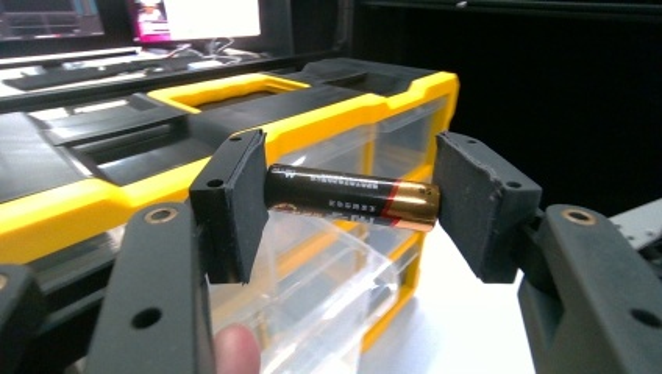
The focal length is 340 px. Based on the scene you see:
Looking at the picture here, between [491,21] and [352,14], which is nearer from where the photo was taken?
[491,21]

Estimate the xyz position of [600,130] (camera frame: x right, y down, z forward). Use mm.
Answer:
(835, -173, 1031)

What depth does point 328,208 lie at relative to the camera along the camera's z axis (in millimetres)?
120

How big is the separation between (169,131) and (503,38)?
49.77 inches

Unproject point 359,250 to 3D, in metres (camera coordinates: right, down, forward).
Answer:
(0.012, 0.026, 0.139)

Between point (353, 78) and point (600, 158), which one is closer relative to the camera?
point (353, 78)

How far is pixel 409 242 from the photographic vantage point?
419mm

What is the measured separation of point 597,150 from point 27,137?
4.371ft

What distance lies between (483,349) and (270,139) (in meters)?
0.395

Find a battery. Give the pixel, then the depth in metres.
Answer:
[352, 197], 0.117 metres

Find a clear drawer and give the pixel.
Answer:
(328,289)

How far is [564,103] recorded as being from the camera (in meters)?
1.076

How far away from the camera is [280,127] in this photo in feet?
0.640

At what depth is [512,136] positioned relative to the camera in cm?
121.0

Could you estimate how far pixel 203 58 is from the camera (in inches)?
65.23

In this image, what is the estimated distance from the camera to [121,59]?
1.547 m

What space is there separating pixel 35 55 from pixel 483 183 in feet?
6.175

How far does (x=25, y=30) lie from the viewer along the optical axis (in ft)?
4.448

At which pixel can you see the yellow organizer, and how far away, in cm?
(110, 198), 13.2 cm

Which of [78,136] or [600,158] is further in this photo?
[600,158]
